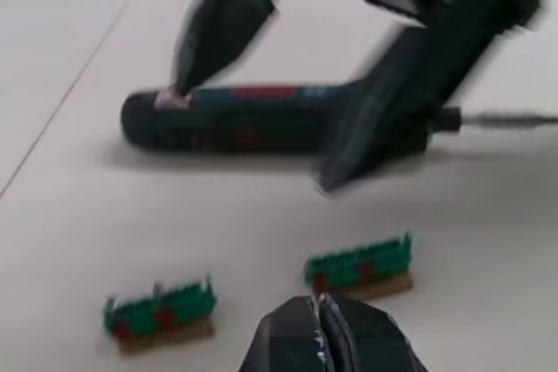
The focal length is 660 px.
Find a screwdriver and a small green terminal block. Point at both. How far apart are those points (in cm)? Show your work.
Screwdriver: pixel (244, 120), depth ≈ 34.1 cm
Small green terminal block: pixel (166, 316), depth ≈ 26.6 cm
Gap in the image plane ≈ 10.1 cm
Depth gap = 34.1 − 26.6 = 7.5 cm
Total distance = √(gap in the image plane² + depth gap²) = √(10.1² + 7.5²) = 12.6 cm
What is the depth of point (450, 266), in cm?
28.3
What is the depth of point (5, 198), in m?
0.36
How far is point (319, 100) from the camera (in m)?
0.33
